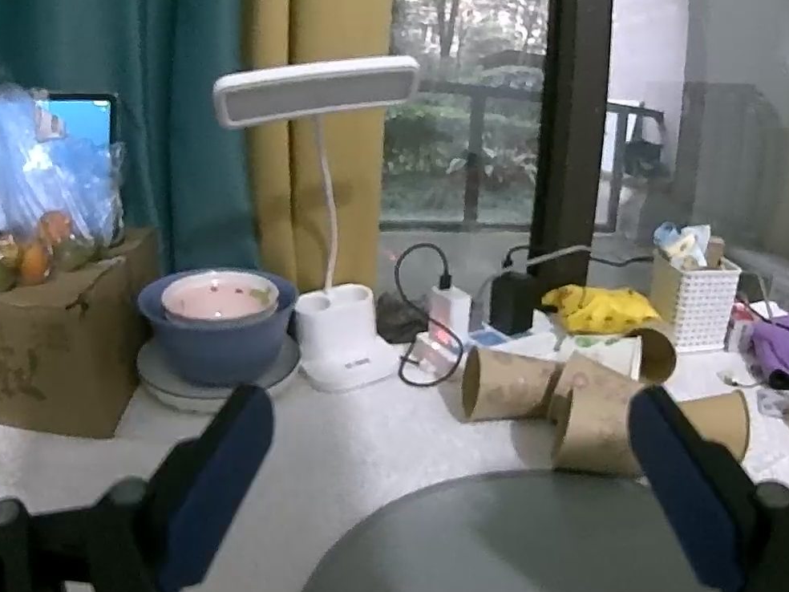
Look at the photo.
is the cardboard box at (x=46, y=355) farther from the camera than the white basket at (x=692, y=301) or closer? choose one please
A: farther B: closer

B

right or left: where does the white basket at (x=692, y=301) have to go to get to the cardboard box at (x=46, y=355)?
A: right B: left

B

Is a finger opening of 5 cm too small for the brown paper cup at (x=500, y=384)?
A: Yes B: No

A

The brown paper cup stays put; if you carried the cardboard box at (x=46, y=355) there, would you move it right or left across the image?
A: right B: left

A

